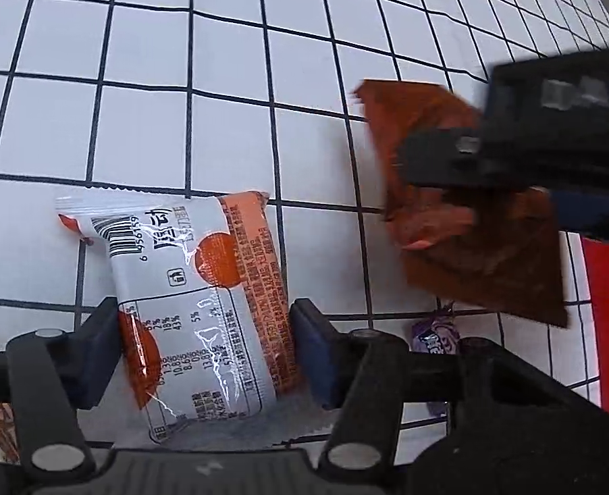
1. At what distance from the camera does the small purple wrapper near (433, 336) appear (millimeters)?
209 millimeters
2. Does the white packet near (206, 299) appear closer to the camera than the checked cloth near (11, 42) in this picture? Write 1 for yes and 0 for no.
1
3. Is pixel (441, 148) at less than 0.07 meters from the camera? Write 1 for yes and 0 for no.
0
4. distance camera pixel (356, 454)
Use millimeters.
67 millimeters
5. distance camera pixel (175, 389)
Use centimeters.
13.1 centimeters
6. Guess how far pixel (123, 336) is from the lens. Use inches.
5.2 inches
